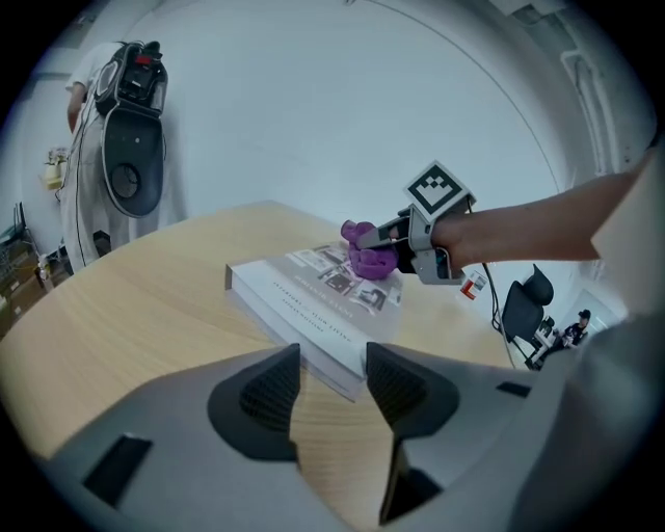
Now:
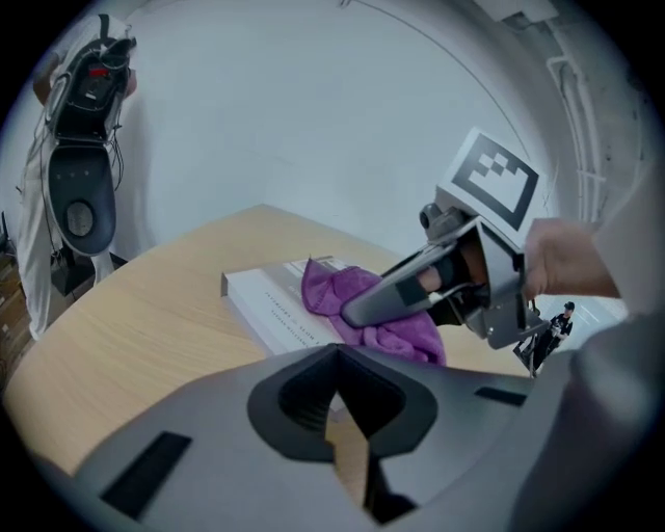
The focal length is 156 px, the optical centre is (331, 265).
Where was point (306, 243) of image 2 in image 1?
[308, 236]
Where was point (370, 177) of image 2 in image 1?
[379, 173]
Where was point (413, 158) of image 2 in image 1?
[424, 154]
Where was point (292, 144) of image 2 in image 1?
[299, 140]
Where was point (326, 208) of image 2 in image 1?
[333, 205]
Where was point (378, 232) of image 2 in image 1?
hidden
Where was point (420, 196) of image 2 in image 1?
hidden
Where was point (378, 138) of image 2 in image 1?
[387, 134]
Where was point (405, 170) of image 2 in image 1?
[416, 167]
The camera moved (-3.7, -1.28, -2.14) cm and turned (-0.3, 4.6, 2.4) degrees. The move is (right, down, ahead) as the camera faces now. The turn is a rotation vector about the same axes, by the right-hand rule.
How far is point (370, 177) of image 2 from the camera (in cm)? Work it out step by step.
Match in image 1: (379, 173)
Lens distortion: too large to triangulate
Estimated depth ~ 68.7 cm
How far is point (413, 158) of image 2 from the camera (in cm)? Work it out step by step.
Match in image 1: (424, 154)
Lens distortion: too large to triangulate
Estimated depth ~ 64.8 cm
